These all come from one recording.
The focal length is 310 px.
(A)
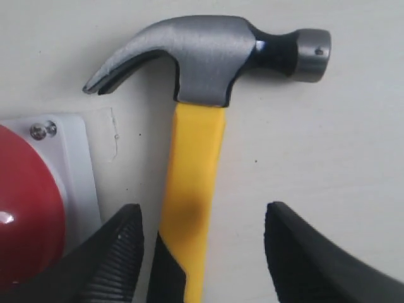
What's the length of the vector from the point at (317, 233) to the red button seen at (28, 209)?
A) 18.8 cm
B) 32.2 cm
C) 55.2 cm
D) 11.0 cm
D) 11.0 cm
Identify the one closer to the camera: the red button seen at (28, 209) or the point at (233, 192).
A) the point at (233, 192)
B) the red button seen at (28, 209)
B) the red button seen at (28, 209)
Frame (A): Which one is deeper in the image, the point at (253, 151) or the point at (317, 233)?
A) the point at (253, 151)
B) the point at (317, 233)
A) the point at (253, 151)
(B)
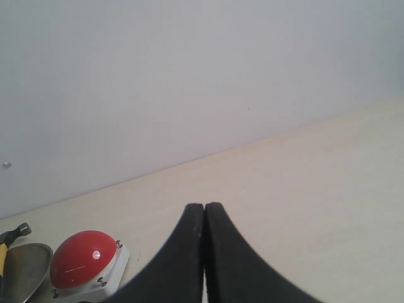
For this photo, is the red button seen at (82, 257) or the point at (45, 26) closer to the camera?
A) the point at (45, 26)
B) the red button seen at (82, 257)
B) the red button seen at (82, 257)
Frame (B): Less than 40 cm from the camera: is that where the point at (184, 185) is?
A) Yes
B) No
B) No
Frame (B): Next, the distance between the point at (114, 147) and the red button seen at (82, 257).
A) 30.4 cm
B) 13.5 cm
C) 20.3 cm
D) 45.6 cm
A) 30.4 cm
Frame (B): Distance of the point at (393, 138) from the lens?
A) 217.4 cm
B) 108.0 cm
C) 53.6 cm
C) 53.6 cm
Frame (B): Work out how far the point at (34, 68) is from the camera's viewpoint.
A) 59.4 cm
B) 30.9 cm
A) 59.4 cm
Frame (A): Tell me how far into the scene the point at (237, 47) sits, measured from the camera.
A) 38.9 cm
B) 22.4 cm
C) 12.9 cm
C) 12.9 cm
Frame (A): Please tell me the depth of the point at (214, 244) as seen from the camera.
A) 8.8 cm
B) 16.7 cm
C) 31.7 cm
B) 16.7 cm
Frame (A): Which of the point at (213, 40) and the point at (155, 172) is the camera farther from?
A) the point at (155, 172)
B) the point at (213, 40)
A) the point at (155, 172)
